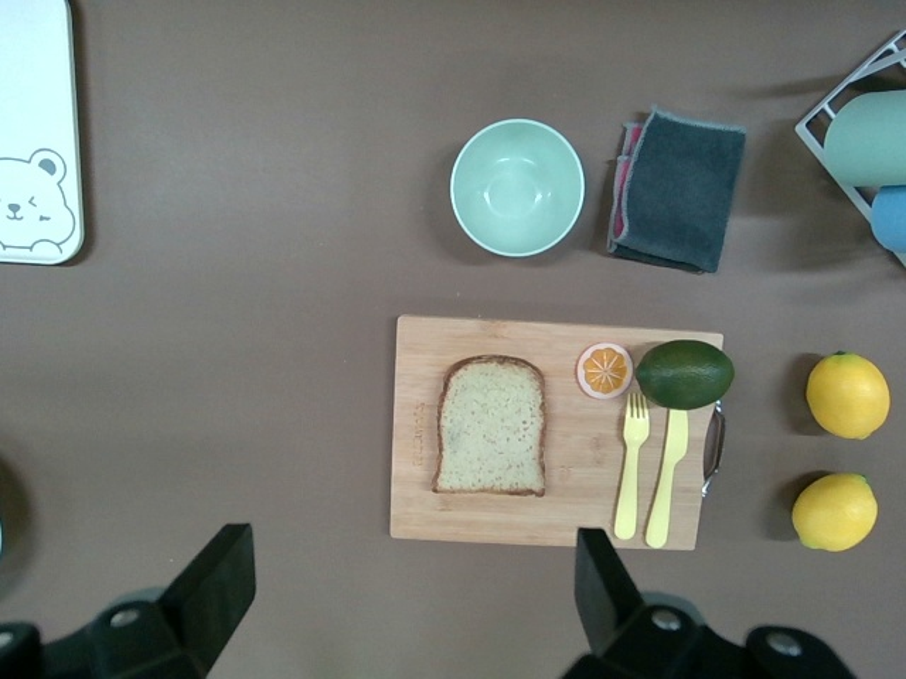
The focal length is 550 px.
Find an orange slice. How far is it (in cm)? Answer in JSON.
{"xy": [605, 364], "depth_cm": 54.7}
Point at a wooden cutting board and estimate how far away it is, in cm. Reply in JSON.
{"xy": [583, 439], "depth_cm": 56.4}
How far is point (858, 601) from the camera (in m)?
0.61
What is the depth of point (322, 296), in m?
0.56
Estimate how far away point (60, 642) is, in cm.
10.7
